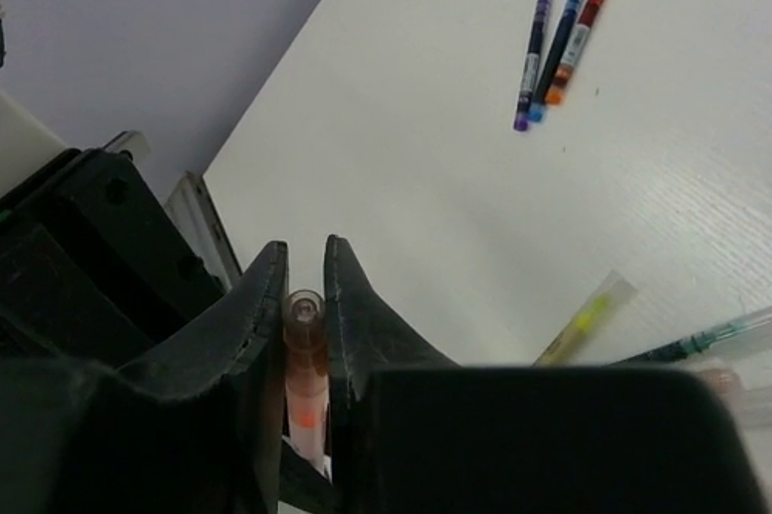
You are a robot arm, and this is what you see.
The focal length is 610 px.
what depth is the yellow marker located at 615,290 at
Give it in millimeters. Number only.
344
